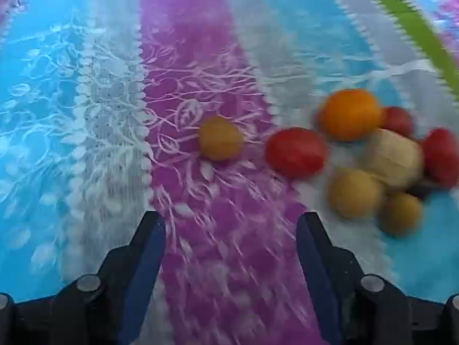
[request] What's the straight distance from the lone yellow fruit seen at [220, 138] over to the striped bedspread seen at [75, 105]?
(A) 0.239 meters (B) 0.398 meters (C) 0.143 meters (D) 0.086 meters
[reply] D
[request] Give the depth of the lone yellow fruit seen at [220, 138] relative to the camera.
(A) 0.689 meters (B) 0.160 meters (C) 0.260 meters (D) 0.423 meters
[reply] B
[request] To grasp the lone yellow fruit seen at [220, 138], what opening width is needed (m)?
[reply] 0.025 meters.
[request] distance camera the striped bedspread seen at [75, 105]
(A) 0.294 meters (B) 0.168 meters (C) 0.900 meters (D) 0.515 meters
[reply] B
